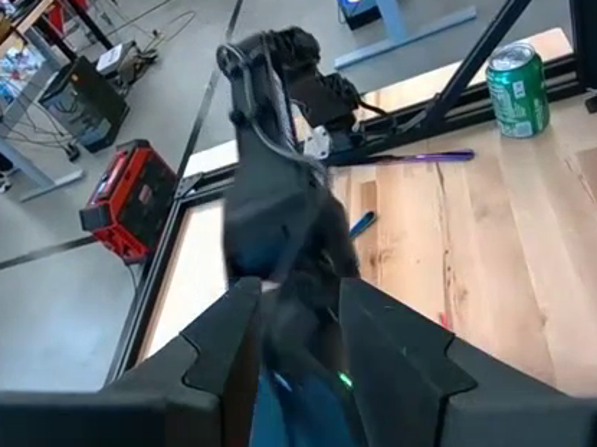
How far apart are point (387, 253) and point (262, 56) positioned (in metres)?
0.359

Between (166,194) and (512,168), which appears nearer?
(512,168)

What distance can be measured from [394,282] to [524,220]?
0.587 feet

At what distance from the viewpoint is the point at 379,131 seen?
823mm

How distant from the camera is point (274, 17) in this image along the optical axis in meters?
3.658

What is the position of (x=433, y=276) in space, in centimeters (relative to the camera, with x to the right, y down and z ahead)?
(17.2, 6.8, 61.7)

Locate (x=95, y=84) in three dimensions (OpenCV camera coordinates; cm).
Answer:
(-162.3, -111.7, 358.6)

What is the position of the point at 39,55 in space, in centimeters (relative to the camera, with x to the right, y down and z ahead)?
(-217.0, -141.2, 370.7)

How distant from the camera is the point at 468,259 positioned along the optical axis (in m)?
0.612

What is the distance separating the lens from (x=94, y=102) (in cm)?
353.2

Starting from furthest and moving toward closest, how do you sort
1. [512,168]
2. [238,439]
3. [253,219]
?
[512,168] → [253,219] → [238,439]

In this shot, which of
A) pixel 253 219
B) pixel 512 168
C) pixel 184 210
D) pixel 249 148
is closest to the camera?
pixel 253 219

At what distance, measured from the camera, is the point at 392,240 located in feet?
2.248

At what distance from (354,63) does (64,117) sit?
7.619 feet

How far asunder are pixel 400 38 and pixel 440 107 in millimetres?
1969

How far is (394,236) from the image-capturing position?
69.0 cm

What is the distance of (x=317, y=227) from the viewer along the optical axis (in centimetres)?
29.7

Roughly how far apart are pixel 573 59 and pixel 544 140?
0.140 m

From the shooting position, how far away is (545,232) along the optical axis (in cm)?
58.9

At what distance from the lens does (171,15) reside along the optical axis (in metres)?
4.999

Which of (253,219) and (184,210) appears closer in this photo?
(253,219)

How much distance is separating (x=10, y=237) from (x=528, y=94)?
3.770 metres

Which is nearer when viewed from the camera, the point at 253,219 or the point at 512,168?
the point at 253,219
